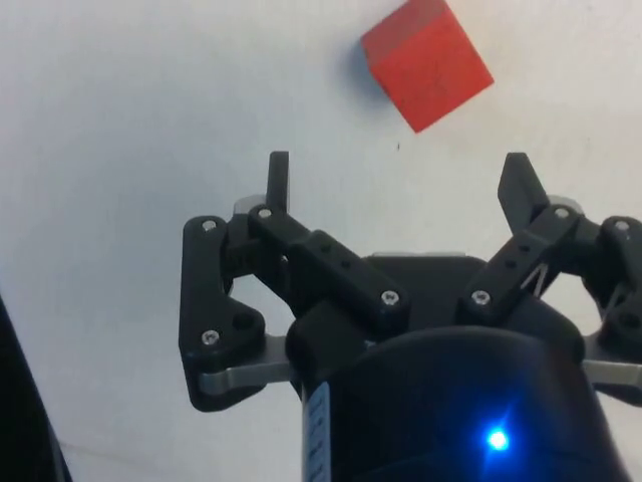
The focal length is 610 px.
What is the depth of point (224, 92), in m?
0.381
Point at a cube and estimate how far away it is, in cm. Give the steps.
Pixel: (426, 61)
Opposite edges: (382, 87), (465, 32)
Size in the image = sqrt((465 - 382)^2 + (87 - 32)^2) = 100 px
Actual size ≈ 4.9 cm
Depth = focal length * actual size / size in the image = 610 * 4.9 / 100 = 29.9 cm
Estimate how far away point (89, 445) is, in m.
0.598
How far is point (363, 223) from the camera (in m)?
0.443
